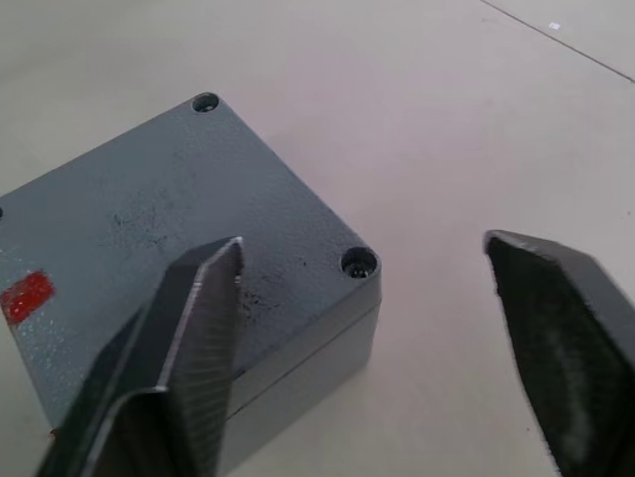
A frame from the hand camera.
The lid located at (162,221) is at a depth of 0.113 metres.
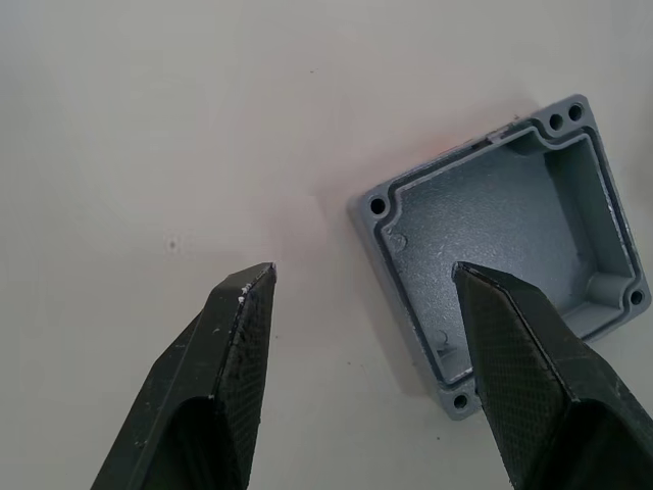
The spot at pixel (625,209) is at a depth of 0.149 metres.
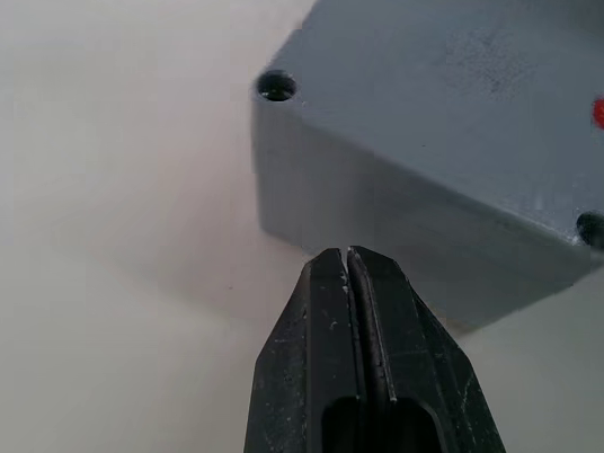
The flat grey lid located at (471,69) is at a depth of 0.094 metres.
